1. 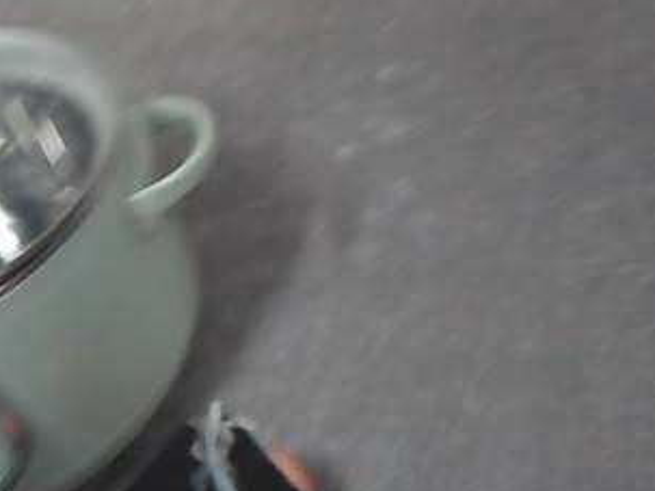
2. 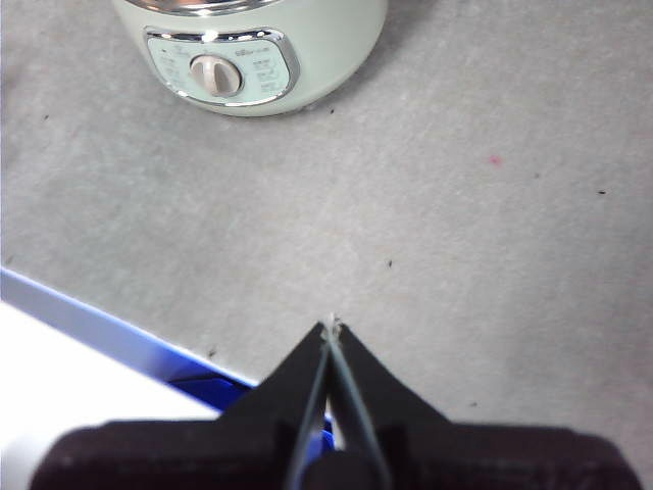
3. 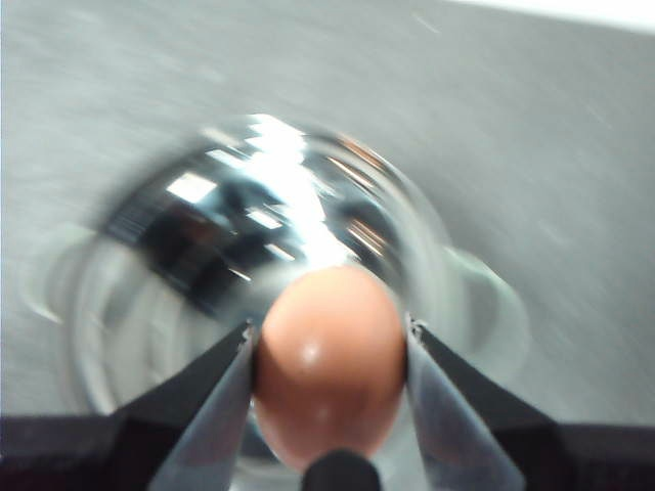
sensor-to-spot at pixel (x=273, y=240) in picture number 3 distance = 350 mm
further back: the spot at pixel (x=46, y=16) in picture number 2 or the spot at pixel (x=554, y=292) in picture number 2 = The spot at pixel (x=46, y=16) in picture number 2
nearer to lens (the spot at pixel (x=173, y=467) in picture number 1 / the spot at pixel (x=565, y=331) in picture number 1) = The spot at pixel (x=173, y=467) in picture number 1
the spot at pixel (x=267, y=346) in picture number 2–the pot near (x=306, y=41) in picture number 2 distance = 242 mm
